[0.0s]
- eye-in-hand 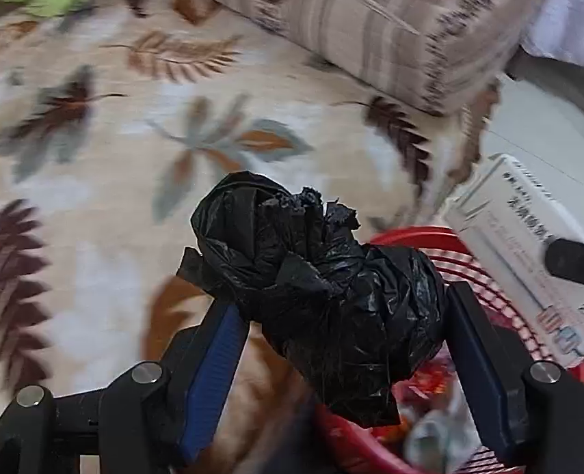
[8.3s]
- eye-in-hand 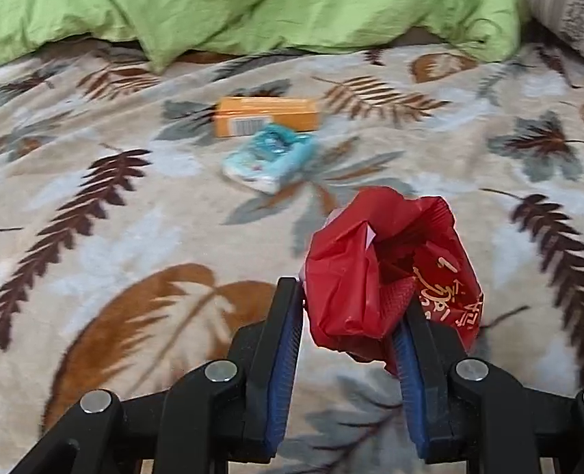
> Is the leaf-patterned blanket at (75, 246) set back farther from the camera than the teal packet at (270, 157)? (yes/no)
No
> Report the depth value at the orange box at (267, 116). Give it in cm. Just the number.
40.0
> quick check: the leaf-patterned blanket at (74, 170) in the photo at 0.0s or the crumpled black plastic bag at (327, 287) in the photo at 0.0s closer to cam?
crumpled black plastic bag
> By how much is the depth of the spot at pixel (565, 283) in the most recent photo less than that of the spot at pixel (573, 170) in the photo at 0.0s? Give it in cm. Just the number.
93.3
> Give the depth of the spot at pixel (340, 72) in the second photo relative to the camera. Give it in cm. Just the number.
55.0
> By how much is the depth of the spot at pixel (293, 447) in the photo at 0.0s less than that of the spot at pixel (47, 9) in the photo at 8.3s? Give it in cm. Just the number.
11.6
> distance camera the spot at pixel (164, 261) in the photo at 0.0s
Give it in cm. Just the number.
27.4
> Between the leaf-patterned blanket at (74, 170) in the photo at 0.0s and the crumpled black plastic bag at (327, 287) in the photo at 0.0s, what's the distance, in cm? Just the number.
29.2
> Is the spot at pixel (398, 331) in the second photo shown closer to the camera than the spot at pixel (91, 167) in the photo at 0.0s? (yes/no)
Yes
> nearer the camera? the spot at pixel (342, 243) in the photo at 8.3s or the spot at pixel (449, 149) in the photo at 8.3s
spot at pixel (342, 243) in the photo at 8.3s
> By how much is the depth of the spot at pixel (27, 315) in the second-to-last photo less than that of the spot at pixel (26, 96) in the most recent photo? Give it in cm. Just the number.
25.0
